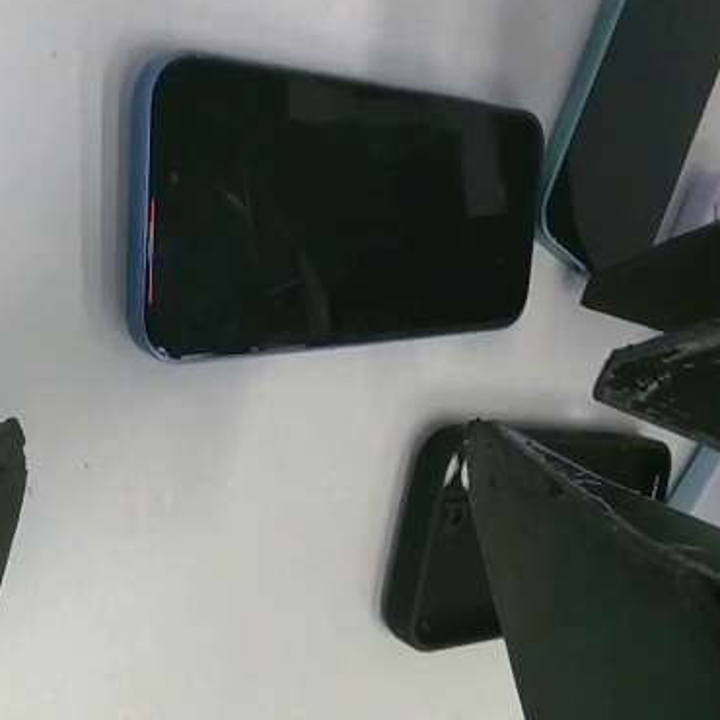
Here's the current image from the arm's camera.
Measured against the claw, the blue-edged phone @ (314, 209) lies right.
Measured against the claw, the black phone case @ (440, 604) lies right.
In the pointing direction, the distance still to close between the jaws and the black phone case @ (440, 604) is 1.3 centimetres.
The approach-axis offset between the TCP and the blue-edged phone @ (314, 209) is 6.9 centimetres.
